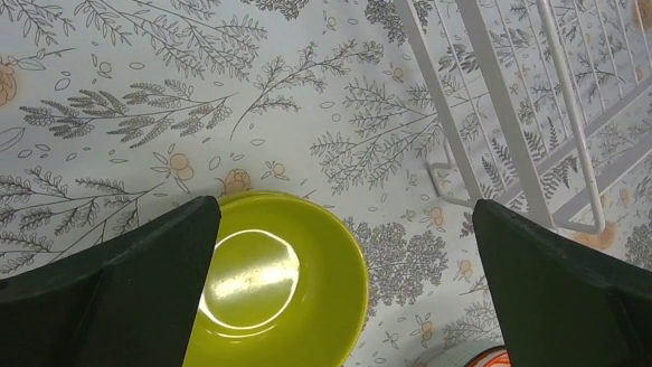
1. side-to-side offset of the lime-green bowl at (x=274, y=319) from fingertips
left: 0.044 m
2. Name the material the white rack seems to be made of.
Coated metal wire
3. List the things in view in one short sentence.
A yellow-green bowl, a white wire rack and part of a round dish with orange-red markings are on a patterned surface, with two dark gripper fingers at the edges.
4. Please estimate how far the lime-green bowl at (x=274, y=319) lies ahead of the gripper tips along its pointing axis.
0.012 m
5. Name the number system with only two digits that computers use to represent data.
Binary
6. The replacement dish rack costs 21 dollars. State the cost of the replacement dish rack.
21 dollars
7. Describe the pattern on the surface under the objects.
Leafy branches and small flowers
